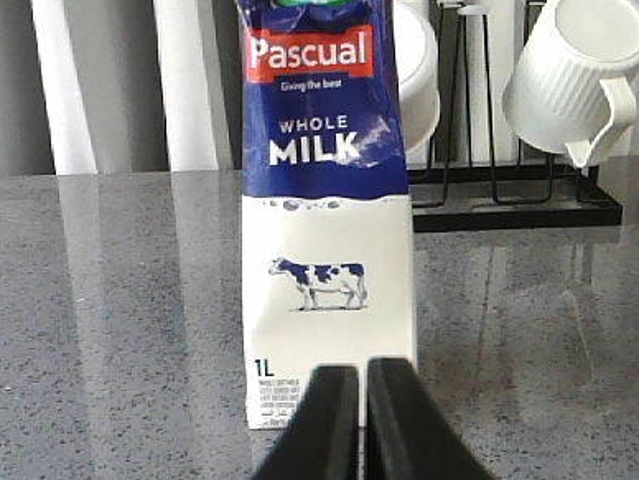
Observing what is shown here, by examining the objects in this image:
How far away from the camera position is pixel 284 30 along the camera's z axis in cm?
30.0

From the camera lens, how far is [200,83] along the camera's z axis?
752 millimetres

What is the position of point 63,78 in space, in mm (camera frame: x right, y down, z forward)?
(-232, -147, 753)

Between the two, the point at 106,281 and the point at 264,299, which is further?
the point at 106,281

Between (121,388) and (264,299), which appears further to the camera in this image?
(121,388)

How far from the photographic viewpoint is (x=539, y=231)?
583 mm

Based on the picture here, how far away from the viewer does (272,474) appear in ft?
0.275

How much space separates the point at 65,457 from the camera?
0.365 metres

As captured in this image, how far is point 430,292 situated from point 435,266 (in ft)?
0.133

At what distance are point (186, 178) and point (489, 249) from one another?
323 millimetres

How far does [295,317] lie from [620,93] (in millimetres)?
298

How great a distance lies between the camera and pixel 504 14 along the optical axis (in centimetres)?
71.4

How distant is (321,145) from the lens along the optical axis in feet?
1.009

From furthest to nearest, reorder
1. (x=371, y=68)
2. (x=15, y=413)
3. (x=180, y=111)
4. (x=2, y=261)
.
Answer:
(x=180, y=111) > (x=2, y=261) > (x=15, y=413) > (x=371, y=68)

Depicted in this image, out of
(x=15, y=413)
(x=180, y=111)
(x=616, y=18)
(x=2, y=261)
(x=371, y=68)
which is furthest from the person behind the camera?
(x=180, y=111)

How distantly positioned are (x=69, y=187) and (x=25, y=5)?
0.583 ft

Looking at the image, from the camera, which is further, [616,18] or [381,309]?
[616,18]

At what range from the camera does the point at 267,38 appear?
0.300 meters

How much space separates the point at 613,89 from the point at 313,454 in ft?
1.563

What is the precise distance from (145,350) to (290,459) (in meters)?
0.380

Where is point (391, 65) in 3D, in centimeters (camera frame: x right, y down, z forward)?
(2.8, -6.7, 30.7)

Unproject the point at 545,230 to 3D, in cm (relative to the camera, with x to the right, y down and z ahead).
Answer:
(16.7, -0.7, 58.5)

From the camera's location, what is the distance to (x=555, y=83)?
1.744 feet
